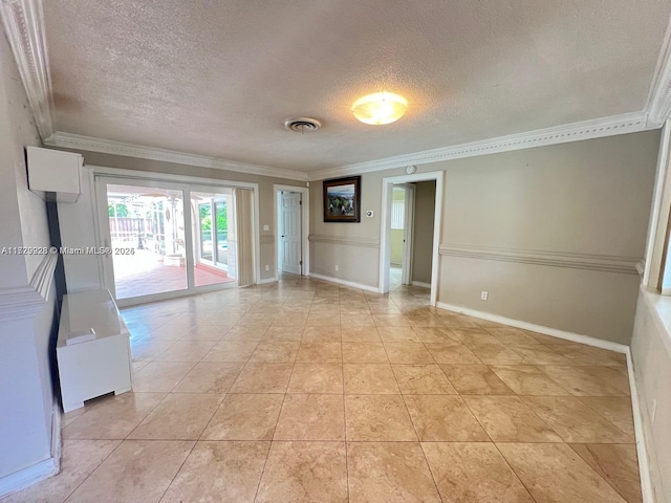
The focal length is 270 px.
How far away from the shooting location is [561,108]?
2.34 m

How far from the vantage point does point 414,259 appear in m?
5.41

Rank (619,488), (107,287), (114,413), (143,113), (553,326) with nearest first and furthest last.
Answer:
(619,488), (114,413), (143,113), (553,326), (107,287)

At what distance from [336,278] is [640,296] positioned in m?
4.22

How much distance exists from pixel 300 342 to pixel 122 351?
59.5 inches

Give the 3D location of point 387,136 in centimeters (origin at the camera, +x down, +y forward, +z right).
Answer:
(-138, 322, 62)

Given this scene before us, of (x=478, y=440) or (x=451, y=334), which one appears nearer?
(x=478, y=440)

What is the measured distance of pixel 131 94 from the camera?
85.5 inches

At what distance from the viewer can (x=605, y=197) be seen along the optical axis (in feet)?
8.72

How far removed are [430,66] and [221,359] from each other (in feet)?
9.40

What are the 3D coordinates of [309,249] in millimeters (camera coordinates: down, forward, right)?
(-36, 6105, -584)

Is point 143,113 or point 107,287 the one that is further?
point 107,287

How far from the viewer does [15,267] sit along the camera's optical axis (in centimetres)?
123

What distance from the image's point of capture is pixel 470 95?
7.02 feet

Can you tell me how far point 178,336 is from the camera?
9.70 ft

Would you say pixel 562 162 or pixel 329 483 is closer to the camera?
pixel 329 483

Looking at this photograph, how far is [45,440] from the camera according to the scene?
137 cm

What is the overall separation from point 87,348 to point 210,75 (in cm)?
206

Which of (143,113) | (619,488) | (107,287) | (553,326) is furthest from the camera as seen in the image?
(107,287)

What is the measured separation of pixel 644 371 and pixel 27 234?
156 inches

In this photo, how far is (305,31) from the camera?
56.4 inches

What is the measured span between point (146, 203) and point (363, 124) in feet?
11.6

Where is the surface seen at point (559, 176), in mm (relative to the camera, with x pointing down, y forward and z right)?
(-810, 2898, 2418)
